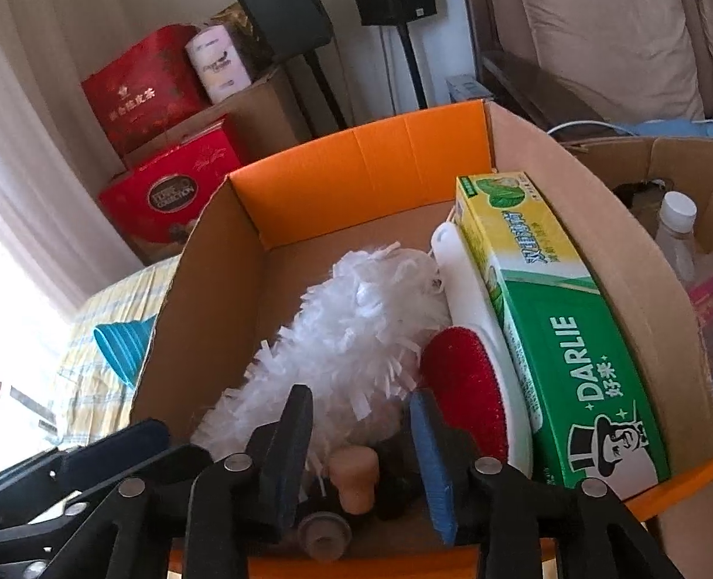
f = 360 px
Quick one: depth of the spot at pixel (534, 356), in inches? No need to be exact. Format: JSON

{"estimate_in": 6}

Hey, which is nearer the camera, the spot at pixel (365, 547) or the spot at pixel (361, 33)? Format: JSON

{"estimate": "spot at pixel (365, 547)"}

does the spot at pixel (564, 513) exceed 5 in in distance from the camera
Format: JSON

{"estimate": false}

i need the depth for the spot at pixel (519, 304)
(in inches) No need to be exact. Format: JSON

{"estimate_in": 7}

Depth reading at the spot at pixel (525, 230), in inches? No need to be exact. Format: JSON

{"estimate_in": 8}

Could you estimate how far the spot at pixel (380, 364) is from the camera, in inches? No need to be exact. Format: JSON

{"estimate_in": 7}

